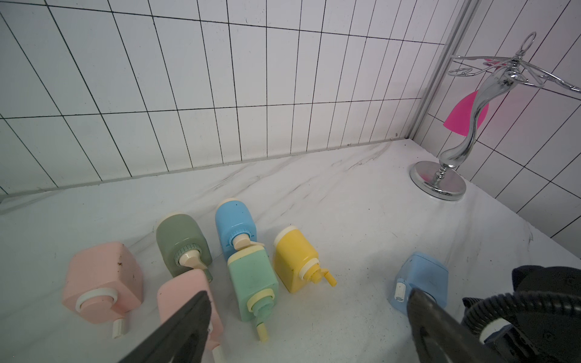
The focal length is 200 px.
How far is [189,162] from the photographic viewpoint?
0.536 m

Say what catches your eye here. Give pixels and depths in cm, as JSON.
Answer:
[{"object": "yellow pencil sharpener", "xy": [294, 261], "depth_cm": 28.7}]

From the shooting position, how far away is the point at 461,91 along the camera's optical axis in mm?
652

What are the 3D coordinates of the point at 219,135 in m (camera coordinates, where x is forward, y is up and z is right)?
(0.528, 0.115, -0.211)

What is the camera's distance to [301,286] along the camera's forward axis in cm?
32.4

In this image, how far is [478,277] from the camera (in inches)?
15.47

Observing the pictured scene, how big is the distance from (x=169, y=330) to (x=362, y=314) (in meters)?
0.321

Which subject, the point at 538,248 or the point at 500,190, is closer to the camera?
the point at 538,248

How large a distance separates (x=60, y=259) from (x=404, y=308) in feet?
1.767

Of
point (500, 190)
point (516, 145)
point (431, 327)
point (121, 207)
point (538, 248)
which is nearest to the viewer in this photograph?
point (431, 327)

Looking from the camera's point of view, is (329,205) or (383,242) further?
(329,205)

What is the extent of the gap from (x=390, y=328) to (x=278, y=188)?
0.331 metres

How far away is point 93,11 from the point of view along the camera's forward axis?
1.085 feet

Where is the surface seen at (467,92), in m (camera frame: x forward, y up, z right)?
(0.634, 0.261, 0.516)

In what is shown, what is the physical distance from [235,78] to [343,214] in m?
0.382

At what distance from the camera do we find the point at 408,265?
311mm

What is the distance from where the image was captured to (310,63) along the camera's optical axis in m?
0.519

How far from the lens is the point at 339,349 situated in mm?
283
